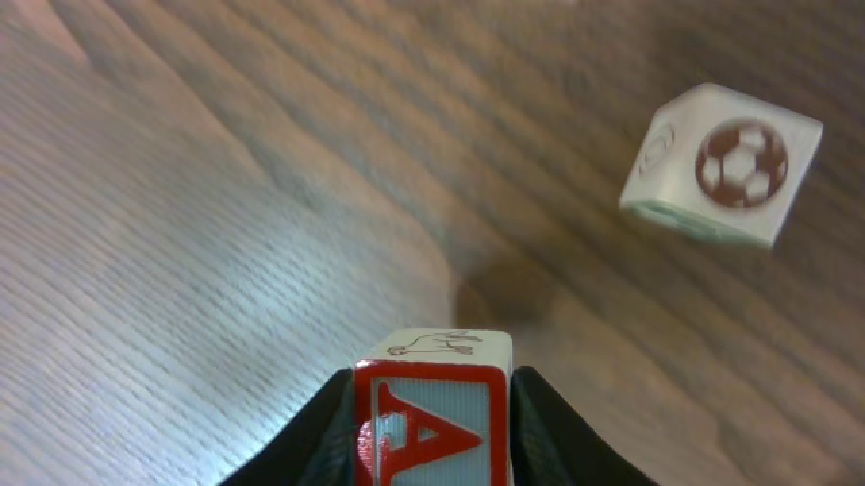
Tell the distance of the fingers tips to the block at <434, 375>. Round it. My estimate: 0.02 metres.
